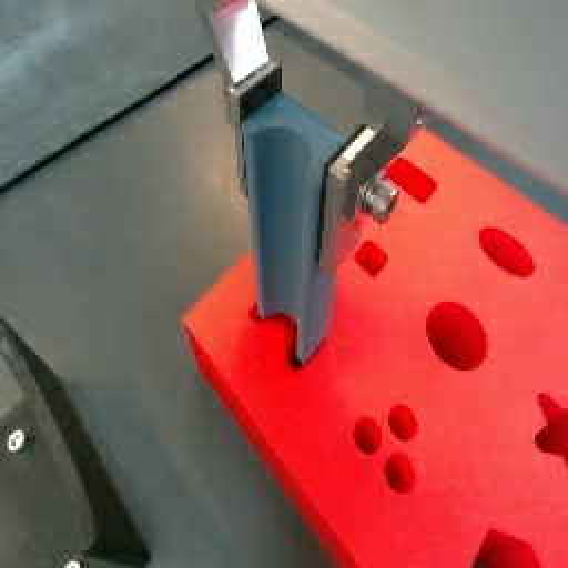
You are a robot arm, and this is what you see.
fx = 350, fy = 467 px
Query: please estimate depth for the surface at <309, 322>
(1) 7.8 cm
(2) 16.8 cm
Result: (2) 16.8 cm
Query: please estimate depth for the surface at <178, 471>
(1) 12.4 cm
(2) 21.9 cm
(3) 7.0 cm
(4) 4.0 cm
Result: (2) 21.9 cm
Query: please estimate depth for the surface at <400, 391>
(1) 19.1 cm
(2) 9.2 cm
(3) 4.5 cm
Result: (1) 19.1 cm
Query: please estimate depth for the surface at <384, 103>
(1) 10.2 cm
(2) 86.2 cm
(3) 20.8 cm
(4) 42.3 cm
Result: (1) 10.2 cm
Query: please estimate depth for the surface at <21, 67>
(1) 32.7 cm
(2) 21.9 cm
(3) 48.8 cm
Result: (1) 32.7 cm
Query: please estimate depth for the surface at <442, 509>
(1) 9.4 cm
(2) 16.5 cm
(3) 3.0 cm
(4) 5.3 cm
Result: (2) 16.5 cm
